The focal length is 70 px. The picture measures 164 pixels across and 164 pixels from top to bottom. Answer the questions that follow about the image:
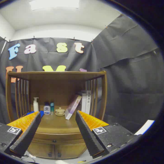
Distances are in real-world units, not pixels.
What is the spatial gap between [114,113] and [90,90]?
737mm

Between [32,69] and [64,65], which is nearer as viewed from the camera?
[32,69]

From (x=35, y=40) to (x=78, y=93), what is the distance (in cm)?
132.2

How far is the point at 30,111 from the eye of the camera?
1.771 ft

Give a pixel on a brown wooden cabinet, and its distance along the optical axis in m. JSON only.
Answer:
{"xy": [57, 137], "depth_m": 0.286}

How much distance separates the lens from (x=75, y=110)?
2.324ft

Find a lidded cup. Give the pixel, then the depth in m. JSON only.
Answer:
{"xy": [59, 111], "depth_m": 0.603}

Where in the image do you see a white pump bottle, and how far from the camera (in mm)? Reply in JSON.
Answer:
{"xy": [35, 104], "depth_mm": 535}

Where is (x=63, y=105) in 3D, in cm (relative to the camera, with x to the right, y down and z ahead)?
(-19.5, 30.7, 77.3)

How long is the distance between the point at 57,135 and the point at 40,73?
403mm

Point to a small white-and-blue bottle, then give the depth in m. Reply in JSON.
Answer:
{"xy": [47, 109], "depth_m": 0.586}

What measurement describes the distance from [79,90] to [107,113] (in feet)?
2.234

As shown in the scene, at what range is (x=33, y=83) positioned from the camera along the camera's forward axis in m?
0.686

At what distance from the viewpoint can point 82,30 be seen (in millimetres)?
1392

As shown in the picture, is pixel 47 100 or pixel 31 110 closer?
pixel 31 110

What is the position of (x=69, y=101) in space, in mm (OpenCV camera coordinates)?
(-132, 255, 795)

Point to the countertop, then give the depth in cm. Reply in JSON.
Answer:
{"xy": [56, 124], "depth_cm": 42.0}

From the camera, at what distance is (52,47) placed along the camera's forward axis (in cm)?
107.2

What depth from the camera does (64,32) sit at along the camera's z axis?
121.1 centimetres

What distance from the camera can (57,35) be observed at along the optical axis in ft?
3.740

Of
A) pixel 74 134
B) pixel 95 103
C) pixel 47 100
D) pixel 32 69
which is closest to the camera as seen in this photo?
pixel 74 134

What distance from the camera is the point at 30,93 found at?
64.7 centimetres
